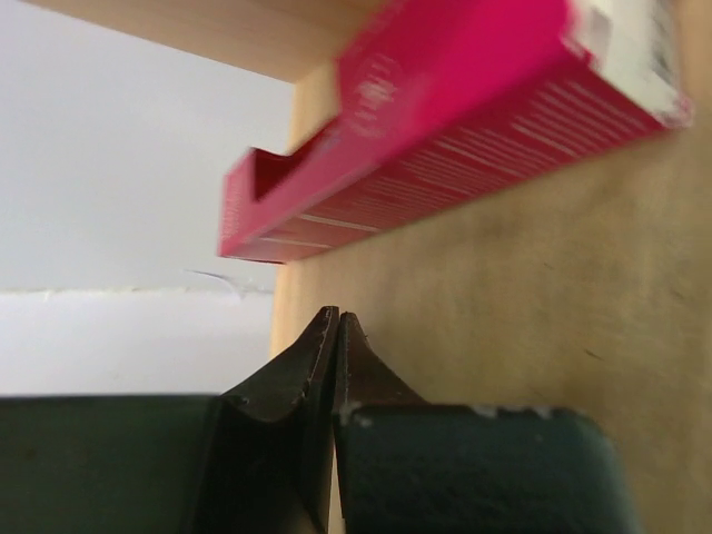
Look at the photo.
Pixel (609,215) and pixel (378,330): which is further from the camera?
pixel (378,330)
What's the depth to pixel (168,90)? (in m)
0.325
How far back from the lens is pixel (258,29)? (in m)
0.162
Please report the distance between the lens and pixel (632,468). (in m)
0.079
